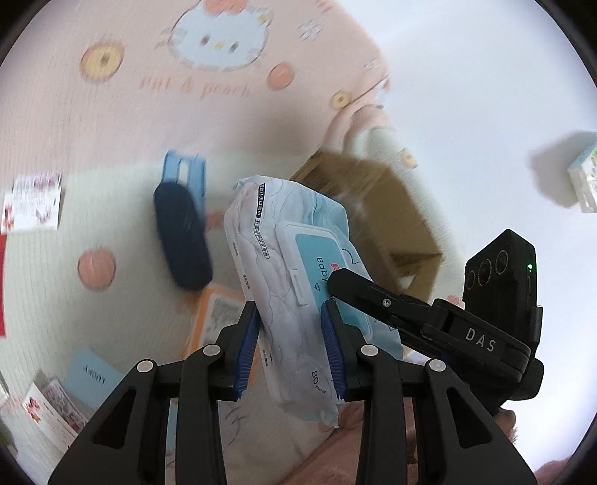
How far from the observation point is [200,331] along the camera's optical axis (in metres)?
0.219

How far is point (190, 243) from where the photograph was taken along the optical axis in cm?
26.5

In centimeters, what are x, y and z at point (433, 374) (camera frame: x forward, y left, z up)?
(6.4, -5.1, -4.6)

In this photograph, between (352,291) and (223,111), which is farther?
(223,111)

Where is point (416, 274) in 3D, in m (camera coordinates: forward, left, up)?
(0.393, -0.231, -0.048)

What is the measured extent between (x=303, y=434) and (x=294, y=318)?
0.286m

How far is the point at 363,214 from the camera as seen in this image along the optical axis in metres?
0.244

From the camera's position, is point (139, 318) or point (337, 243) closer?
point (337, 243)

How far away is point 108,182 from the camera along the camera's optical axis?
0.238 meters

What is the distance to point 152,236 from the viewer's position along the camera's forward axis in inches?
10.39

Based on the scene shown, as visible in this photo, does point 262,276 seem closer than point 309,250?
Yes

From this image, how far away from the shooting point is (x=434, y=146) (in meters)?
0.487

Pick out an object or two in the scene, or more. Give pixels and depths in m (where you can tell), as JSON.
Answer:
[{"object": "dark blue case", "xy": [183, 235], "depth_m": 0.262}, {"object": "small box", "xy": [584, 179]}, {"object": "blue card", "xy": [91, 377]}, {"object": "orange card", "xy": [213, 310], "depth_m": 0.234}]

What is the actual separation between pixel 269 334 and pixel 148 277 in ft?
0.683

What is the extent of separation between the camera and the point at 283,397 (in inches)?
4.59

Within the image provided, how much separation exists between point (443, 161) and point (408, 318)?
567mm

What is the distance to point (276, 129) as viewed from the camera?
18.12 inches

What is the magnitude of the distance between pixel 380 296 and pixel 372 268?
13.7 cm
